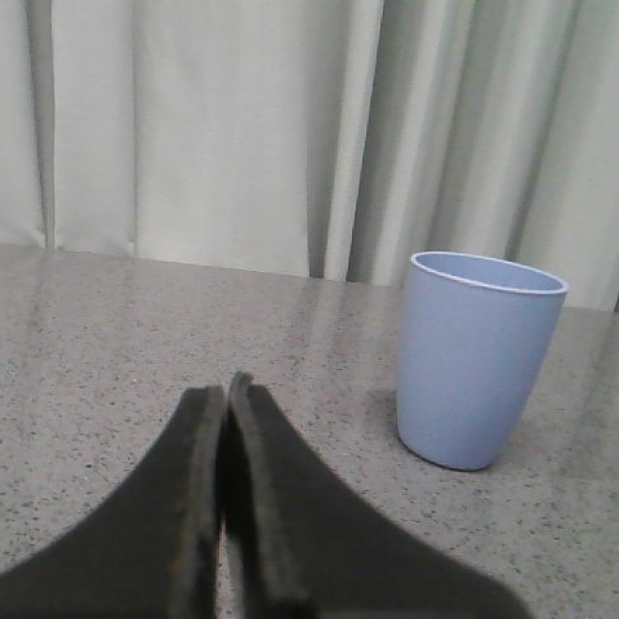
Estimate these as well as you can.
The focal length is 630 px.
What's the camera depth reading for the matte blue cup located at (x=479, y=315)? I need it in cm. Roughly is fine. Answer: 30 centimetres
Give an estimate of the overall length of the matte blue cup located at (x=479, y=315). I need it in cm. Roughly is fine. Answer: 12 centimetres
